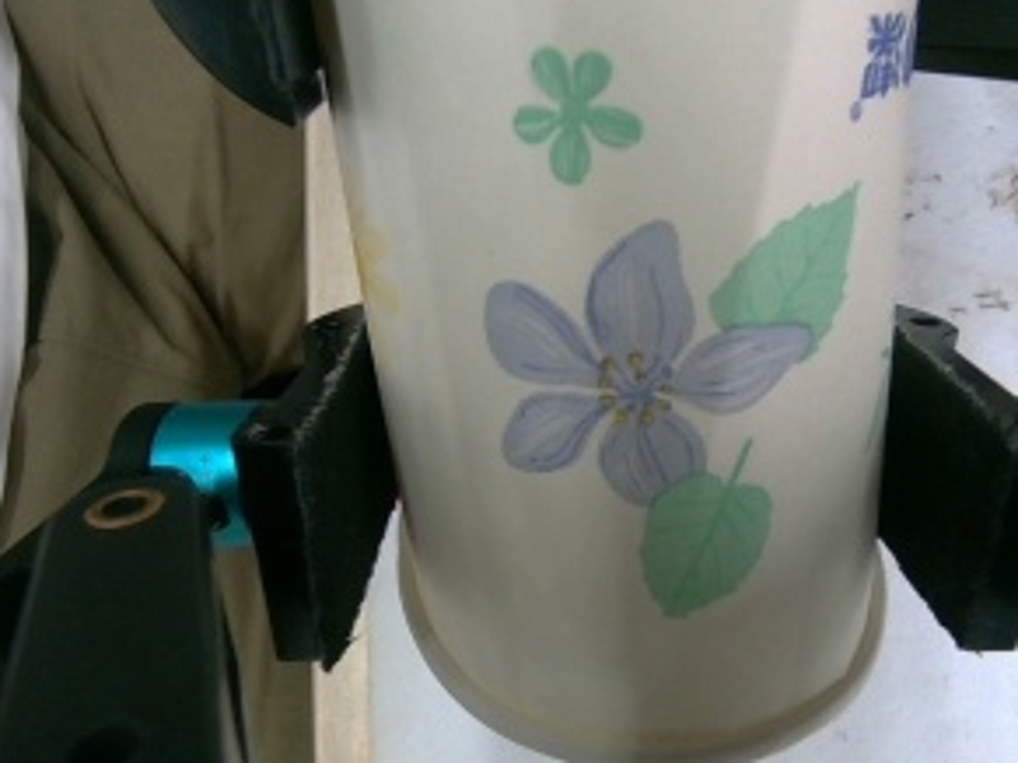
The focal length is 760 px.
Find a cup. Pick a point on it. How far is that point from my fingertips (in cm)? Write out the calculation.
Where the fingertips would meet: pixel (618, 452), depth ≈ 11.2 cm
Cup: pixel (624, 138), depth ≈ 6.4 cm
Forward = object depth − fingertip depth = 6.4 − 11.2 = -4.8 cm
Right of the fingertips ≈ -0.3 cm
Down from the fingertips ≈ -3.0 cm
Straight-line distance = √(forward² + right² + down²) = √((-4.8)² + (-0.3)² + (-3.0)²) = 5.7 cm
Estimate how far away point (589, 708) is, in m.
0.088
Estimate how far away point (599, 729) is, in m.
0.088
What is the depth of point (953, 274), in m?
0.195
